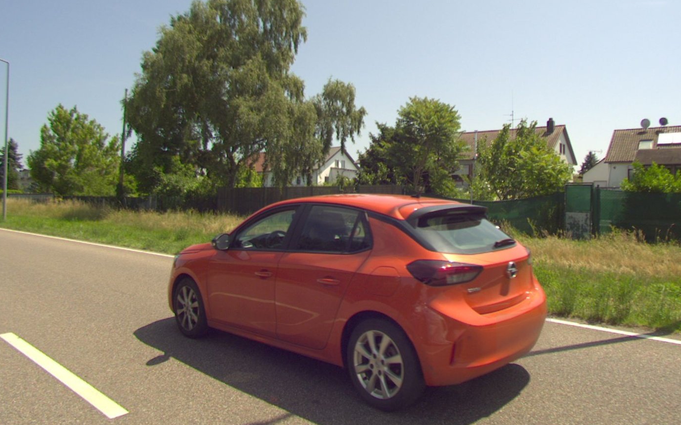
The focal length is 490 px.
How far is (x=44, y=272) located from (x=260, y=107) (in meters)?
17.7

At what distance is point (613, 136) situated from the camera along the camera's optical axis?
49574 mm

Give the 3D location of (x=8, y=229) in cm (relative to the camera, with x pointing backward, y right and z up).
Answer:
(-2300, -1486, -71)

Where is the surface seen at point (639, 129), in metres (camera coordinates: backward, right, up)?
(-48.62, 30.95, 8.27)

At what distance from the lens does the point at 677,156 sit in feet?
134

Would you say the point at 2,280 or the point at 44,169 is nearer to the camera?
the point at 2,280

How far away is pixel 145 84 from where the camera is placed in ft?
87.8

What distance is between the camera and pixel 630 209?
49.7ft

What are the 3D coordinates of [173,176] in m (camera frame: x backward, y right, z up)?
(-41.15, -13.65, 2.96)

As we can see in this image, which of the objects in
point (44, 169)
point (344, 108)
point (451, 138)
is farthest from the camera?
point (44, 169)

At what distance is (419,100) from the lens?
21.4 metres

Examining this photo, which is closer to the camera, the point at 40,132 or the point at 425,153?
the point at 425,153

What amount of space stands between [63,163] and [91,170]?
258cm

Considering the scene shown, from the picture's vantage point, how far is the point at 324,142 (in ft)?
105

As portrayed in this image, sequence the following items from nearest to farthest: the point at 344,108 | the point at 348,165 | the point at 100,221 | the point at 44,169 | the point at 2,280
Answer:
the point at 2,280 → the point at 100,221 → the point at 344,108 → the point at 44,169 → the point at 348,165

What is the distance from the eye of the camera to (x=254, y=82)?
1047 inches

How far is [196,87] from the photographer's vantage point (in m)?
29.6

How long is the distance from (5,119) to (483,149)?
24.3 metres

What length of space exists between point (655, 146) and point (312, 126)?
35.8 meters

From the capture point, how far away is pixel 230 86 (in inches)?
1032

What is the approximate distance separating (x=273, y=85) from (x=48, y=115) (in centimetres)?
3859

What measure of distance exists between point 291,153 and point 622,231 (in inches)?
697
